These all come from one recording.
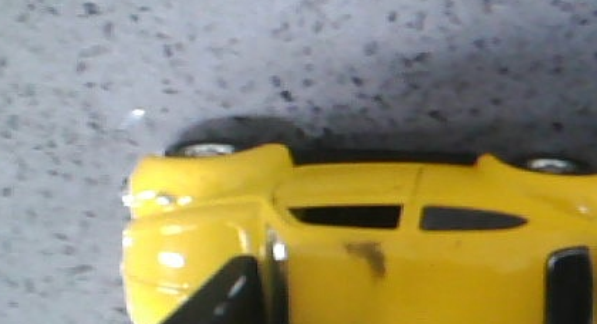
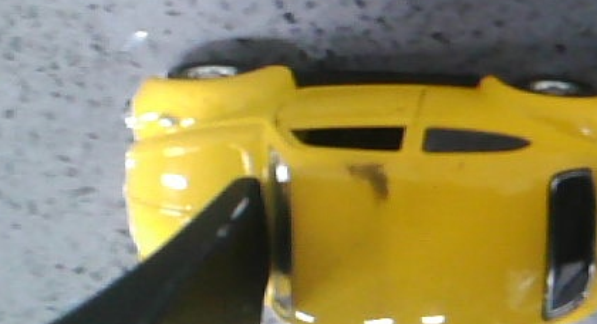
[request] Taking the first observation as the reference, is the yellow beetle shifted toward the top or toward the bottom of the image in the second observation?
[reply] toward the top
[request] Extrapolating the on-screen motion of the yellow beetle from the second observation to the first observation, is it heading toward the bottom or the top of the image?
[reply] the bottom
